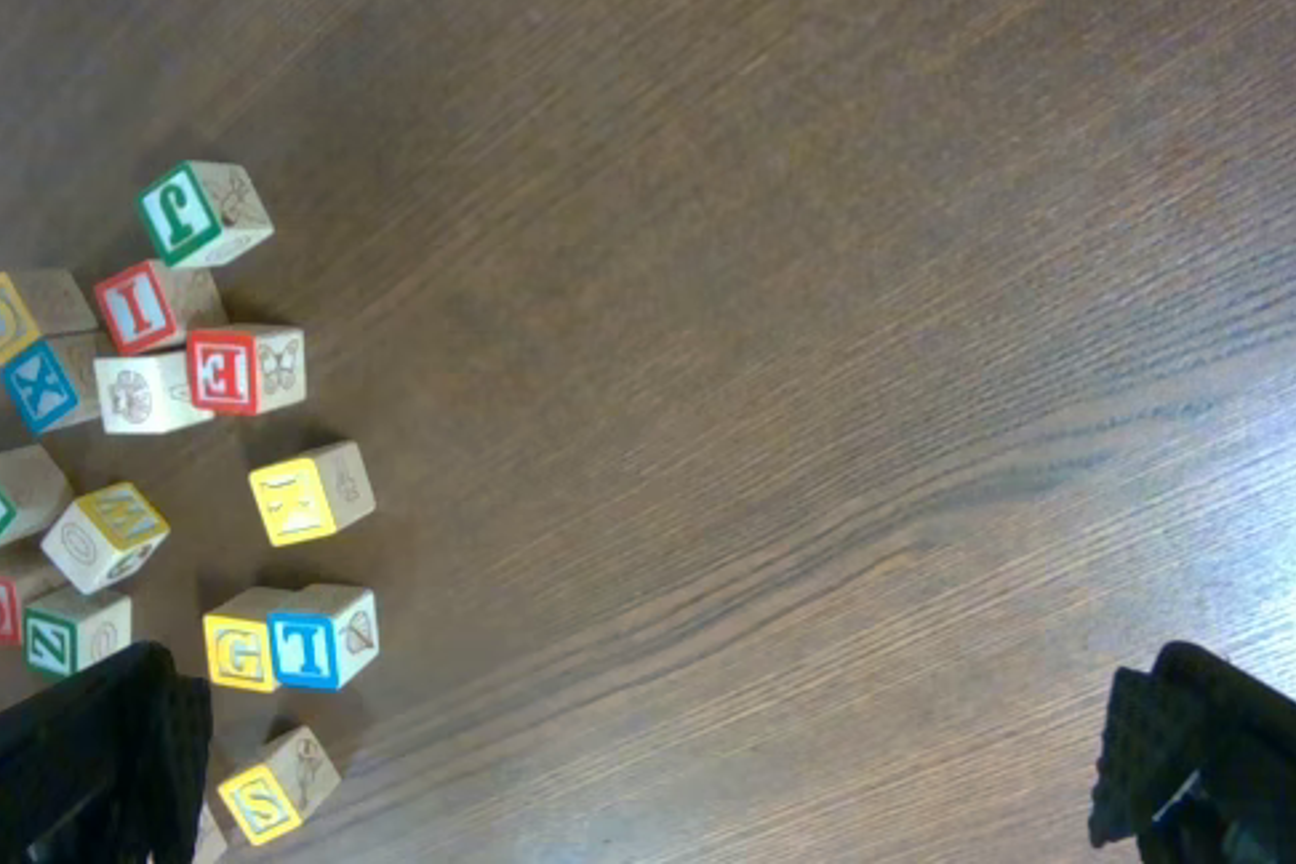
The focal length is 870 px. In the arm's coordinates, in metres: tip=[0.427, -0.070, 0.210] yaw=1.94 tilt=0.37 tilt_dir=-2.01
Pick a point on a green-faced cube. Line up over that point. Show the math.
Green-faced cube: at (201, 209)
Where the gripper would land: (776, 388)
Gap right in the image: about -0.206 m
Gap up in the image: about 0.060 m
Image right, in the arm's axes = (cos(yaw), sin(yaw)) = (cos(1.94), sin(1.94)) = (-0.361, 0.933)
Image up, in the arm's axes = (-sin(yaw), cos(yaw)) = (-0.933, -0.361)
Move = gap right * image right + gap up * image up = -0.206 * (-0.361, 0.933) + 0.060 * (-0.933, -0.361) = (0.018, -0.214) m
Target = tip + move = (0.427, -0.070) + (0.018, -0.214) = (0.445, -0.284) m
Length of the move = sqrt(0.018^2 + (-0.214)^2) = 0.215 m
Lined up to begin with (within 0.02 m)? 0.215 >= 0.02, so no
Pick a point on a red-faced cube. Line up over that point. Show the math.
Red-faced cube: at (241, 356)
Where the gripper would land: (776, 388)
Gap right in the image: about -0.194 m
Gap up in the image: about 0.008 m
Image right, in the arm's axes = (cos(yaw), sin(yaw)) = (cos(1.94), sin(1.94)) = (-0.361, 0.933)
Image up, in the arm's axes = (-sin(yaw), cos(yaw)) = (-0.933, -0.361)
Move = gap right * image right + gap up * image up = -0.194 * (-0.361, 0.933) + 0.008 * (-0.933, -0.361) = (0.063, -0.184) m
Target = tip + move = (0.427, -0.070) + (0.063, -0.184) = (0.490, -0.254) m
Length of the move = sqrt(0.063^2 + (-0.184)^2) = 0.194 m
Lined up to begin with (within 0.02 m)? 0.194 >= 0.02, so no
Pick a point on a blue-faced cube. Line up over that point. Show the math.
Blue-faced cube: at (326, 636)
Where the gripper would land: (776, 388)
Gap right in the image: about -0.165 m
Gap up in the image: about -0.101 m
Image right, in the arm's axes = (cos(yaw), sin(yaw)) = (cos(1.94), sin(1.94)) = (-0.361, 0.933)
Image up, in the arm's axes = (-sin(yaw), cos(yaw)) = (-0.933, -0.361)
Move = gap right * image right + gap up * image up = -0.165 * (-0.361, 0.933) + (-0.101) * (-0.933, -0.361) = (0.154, -0.117) m
Target = tip + move = (0.427, -0.070) + (0.154, -0.117) = (0.581, -0.187) m
Length of the move = sqrt(0.154^2 + (-0.117)^2) = 0.193 m
Lined up to begin with (within 0.02 m)? 0.193 >= 0.02, so no
